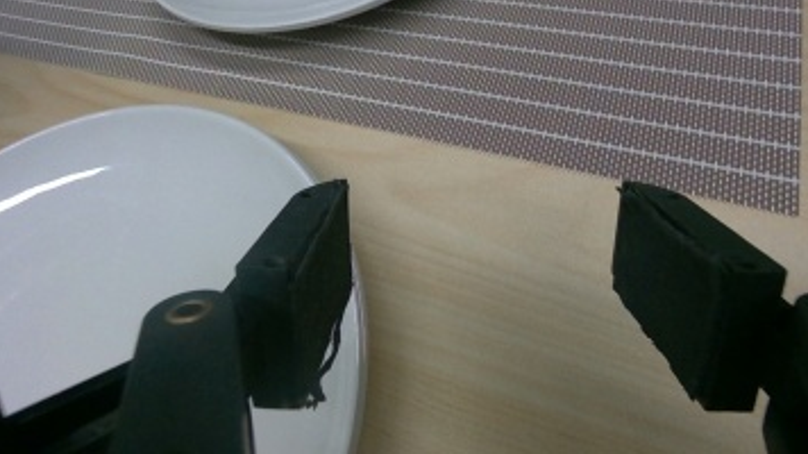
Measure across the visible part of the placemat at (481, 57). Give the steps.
Physical span ≈ 37.1 cm
Edge pixels: (11, 52), (799, 61)
Apparent span = √((799 - 11)² + (61 - 52)²) = 788 px
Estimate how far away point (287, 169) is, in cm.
16.4
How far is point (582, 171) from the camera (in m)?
0.173
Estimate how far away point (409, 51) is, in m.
0.214
